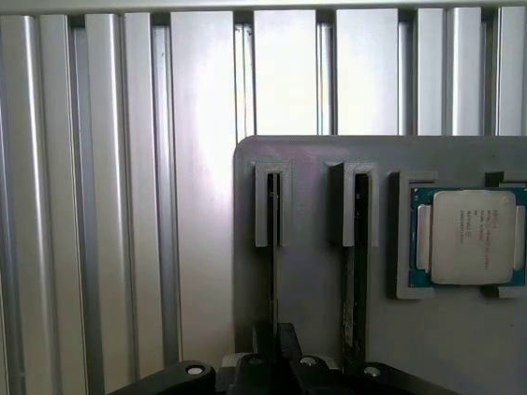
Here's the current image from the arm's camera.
(1) How far does the ram @ (271, 226) sit from the grey fixture plate @ (310, 300) in cm?
Solution: Somewhere around 4.6 centimetres.
(2) How wide does the processor chip measure in cm?
Solution: About 3.8 centimetres across.
